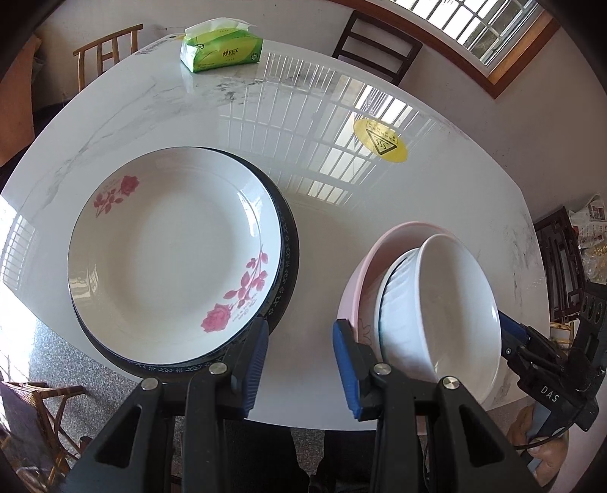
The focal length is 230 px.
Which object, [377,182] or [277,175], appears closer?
[277,175]

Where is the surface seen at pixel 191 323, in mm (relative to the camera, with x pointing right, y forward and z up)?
(-74, 145, -42)

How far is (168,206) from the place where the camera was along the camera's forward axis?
0.170 m

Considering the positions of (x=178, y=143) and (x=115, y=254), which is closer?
(x=115, y=254)

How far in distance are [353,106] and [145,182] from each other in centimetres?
34.0

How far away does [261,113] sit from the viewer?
0.260 m

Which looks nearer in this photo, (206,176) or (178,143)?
(206,176)

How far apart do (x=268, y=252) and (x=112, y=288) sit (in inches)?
4.96

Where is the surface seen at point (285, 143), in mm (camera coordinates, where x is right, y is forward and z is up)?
(-17, 249, 140)

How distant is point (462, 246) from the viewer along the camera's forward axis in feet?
0.467

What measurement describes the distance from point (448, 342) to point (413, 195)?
20.6 cm

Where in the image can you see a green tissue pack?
(221, 50)

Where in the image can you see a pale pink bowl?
[364,280]

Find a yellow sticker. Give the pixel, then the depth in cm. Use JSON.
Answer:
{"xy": [380, 140], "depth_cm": 30.7}

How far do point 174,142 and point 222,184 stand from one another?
4.43 inches

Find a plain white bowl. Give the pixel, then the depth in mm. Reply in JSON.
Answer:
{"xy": [455, 303], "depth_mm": 157}

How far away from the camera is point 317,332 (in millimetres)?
187

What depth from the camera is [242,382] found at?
7.1 centimetres

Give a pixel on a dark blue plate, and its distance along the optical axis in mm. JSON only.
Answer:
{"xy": [286, 265], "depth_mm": 161}

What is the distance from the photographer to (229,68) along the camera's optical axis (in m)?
0.290

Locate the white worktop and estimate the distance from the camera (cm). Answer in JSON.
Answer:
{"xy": [323, 258], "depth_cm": 21.1}

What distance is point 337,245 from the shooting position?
21.9cm

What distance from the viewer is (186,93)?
245 mm
